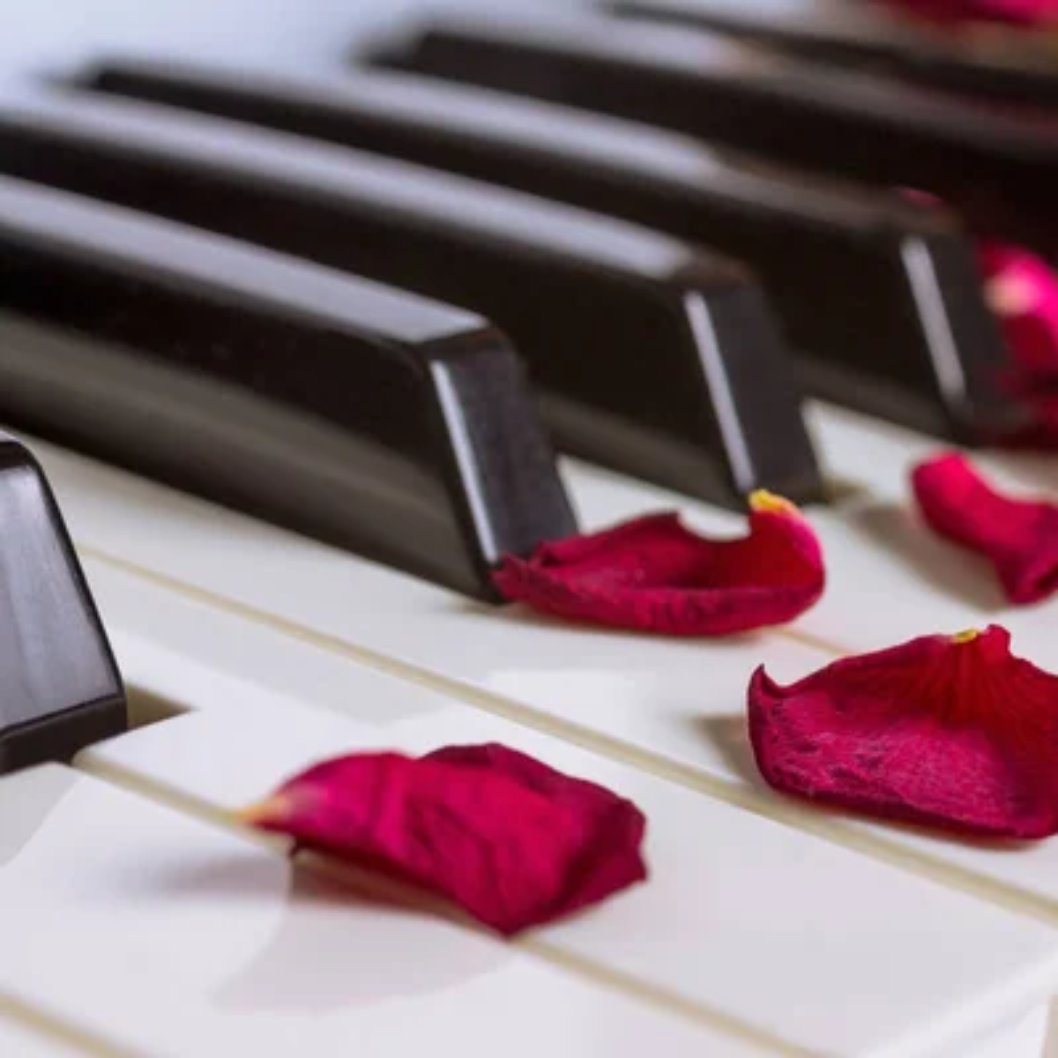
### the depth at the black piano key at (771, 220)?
12.8 inches

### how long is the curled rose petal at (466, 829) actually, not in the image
0.9 inches

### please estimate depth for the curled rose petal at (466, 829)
8.8 inches

